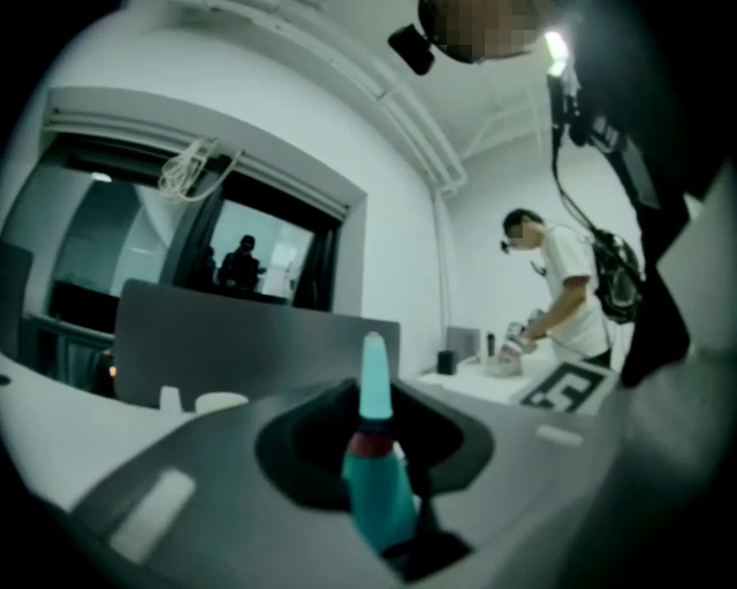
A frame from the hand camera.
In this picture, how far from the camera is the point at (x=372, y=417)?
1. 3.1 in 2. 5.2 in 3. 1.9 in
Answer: 1
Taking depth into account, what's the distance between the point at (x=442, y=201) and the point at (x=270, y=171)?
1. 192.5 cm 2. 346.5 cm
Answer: 1
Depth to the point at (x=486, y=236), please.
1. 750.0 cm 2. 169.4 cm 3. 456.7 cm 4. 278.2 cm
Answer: 2
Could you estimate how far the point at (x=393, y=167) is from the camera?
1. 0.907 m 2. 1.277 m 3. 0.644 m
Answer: 2
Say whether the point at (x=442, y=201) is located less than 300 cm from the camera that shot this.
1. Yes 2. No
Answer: 1
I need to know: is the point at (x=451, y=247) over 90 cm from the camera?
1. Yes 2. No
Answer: 1
